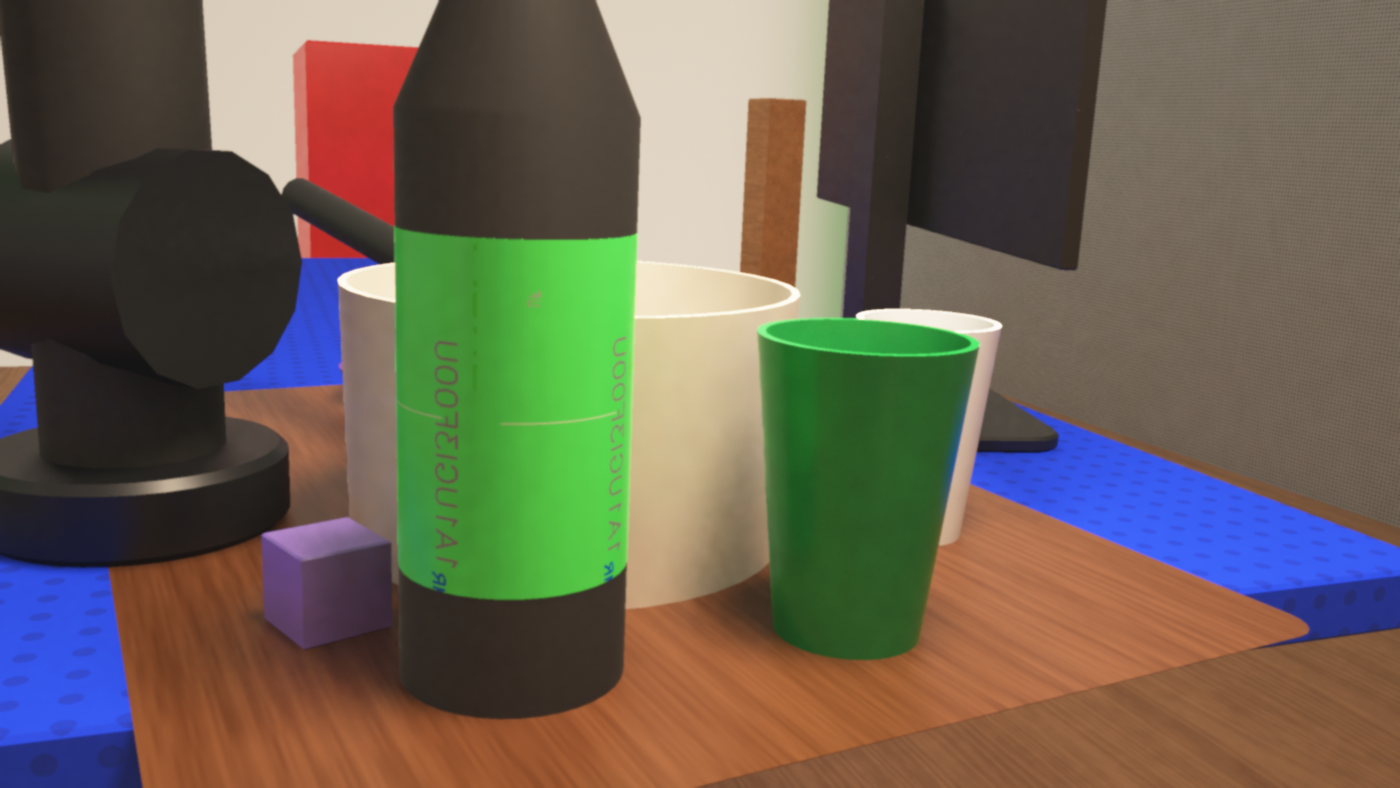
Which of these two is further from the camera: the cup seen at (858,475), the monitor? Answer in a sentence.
The farther one is the monitor.
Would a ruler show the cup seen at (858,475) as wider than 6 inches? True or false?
false
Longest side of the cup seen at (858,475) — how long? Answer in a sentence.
It's about 5.1 inches long.
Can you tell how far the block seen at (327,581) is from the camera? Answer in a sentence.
That's 16.5 inches.
